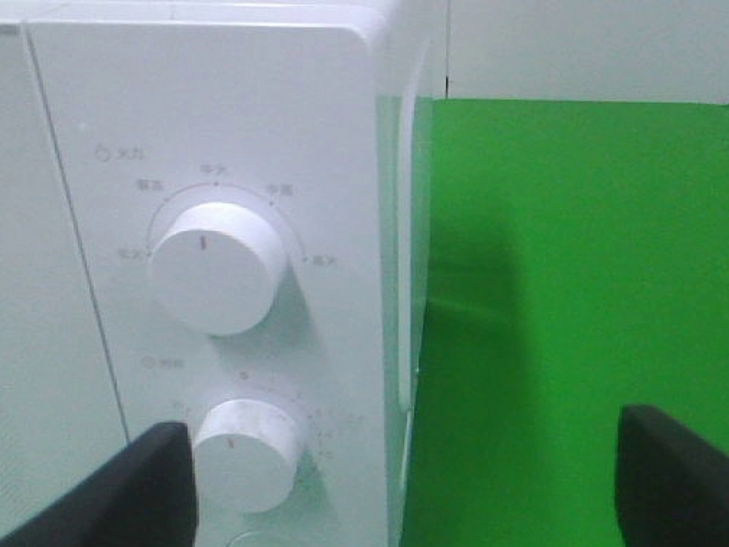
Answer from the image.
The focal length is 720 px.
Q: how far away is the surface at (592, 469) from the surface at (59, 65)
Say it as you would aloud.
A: three hundred seven millimetres
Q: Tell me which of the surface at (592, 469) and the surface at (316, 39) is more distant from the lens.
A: the surface at (592, 469)
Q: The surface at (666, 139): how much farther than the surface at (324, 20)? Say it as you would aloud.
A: five hundred ninety-five millimetres
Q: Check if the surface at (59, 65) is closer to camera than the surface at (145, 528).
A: nope
